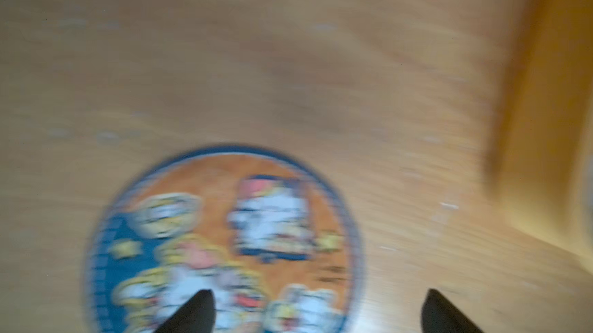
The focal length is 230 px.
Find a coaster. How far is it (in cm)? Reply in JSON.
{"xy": [230, 221], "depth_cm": 15.8}
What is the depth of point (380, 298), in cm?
18.4
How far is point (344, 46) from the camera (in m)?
0.16
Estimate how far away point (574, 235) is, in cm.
13.9
